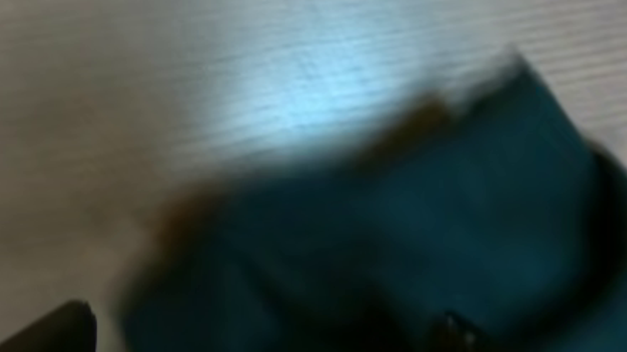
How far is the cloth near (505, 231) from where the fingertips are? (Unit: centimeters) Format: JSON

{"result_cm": 13.1}

